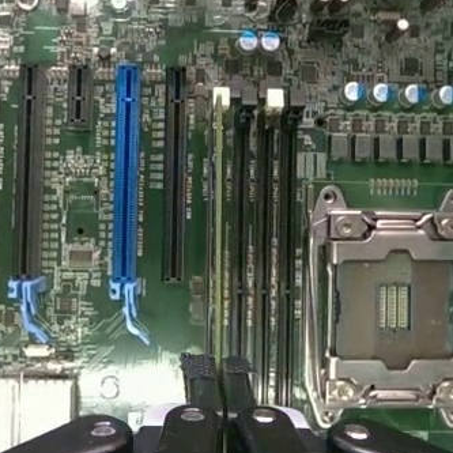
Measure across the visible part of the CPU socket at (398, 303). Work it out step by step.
Actual size: about 8.3 cm
Endpoints: (398, 211), (398, 406)
Apparent size = 406 - 211 = 195 px
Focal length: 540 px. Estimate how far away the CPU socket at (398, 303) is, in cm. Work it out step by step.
Distance from the camera = focal length * actual size / apparent size = 540 * 8.3 / 195 = 23.0 cm
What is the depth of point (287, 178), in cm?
23.2
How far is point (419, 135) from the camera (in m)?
0.23
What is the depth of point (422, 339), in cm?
23.0
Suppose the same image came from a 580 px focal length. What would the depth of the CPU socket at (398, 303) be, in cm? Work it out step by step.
Distance from the camera = focal length * actual size / apparent size = 580 * 8.3 / 195 = 24.7 cm
